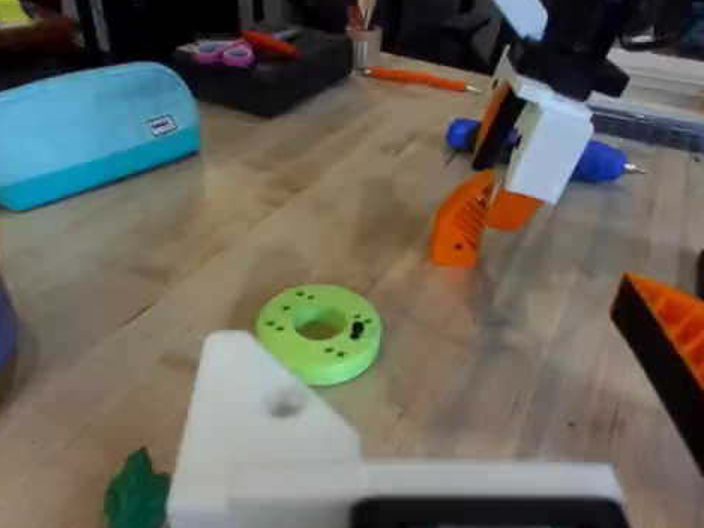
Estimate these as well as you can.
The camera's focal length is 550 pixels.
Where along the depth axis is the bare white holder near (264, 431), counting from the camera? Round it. 10 cm.
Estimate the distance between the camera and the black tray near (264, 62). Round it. 72 cm.
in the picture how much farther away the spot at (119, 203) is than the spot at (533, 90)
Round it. 22 cm.
